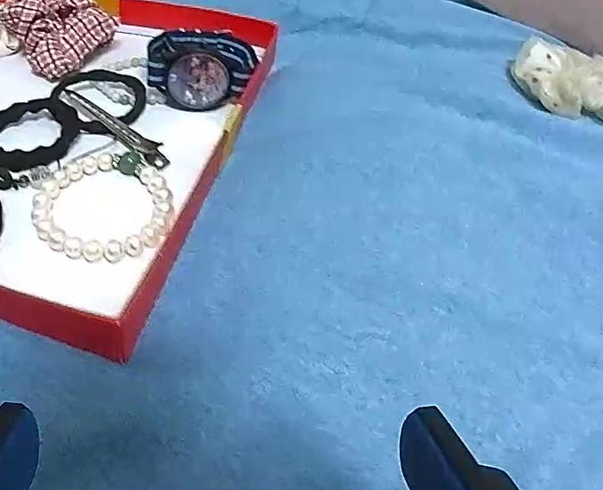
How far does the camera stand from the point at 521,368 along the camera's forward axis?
9.07 inches

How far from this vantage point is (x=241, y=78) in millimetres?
310

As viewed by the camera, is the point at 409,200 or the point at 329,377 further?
the point at 409,200

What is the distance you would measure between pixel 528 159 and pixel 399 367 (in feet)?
0.649

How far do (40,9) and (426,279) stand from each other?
0.959 feet

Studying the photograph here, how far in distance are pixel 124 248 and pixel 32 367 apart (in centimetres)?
6.8

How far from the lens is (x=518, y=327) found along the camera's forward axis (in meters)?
0.246

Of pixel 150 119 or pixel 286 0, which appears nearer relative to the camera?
pixel 150 119

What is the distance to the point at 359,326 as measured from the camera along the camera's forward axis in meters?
0.232

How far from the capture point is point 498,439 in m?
0.203

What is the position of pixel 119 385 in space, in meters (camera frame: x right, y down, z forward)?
(-0.067, 0.053, 0.191)

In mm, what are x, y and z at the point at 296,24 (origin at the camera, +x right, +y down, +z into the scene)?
(0, -178, 418)

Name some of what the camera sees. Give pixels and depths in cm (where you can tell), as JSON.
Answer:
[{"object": "cream scrunchie", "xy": [580, 86], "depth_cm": 38.6}, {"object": "striped watch", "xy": [198, 68], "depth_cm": 29.5}, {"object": "red-walled tray", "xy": [87, 330], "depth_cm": 18.7}, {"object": "pearl bracelet", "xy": [105, 206]}]

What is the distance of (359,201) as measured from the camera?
28.5cm

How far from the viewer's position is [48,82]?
31.0 cm

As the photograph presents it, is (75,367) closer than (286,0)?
Yes

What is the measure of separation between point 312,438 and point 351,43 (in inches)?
12.53

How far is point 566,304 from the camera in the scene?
262 millimetres
